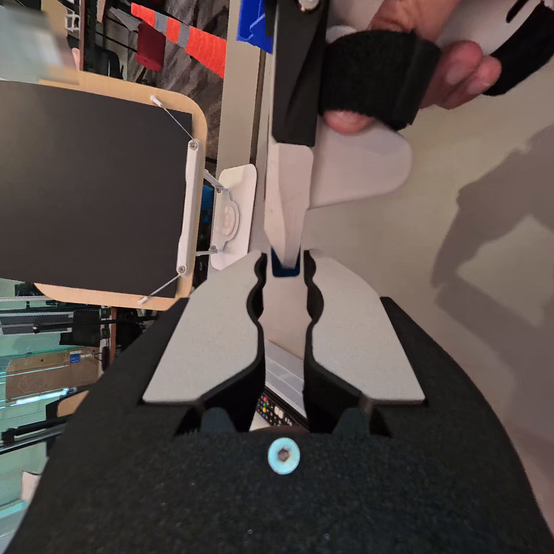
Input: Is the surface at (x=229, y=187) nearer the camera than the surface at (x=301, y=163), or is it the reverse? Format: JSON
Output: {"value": "surface at (x=301, y=163)"}
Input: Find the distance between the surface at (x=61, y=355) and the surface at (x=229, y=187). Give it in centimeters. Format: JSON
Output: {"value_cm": 586.9}
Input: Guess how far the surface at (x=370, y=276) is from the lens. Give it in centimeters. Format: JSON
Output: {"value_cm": 30.4}
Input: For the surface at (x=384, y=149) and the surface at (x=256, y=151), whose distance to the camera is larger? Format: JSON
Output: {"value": "surface at (x=256, y=151)"}
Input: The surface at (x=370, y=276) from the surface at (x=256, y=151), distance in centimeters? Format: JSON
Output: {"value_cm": 34.8}
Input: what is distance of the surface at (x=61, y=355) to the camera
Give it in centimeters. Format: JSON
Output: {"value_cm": 486.6}
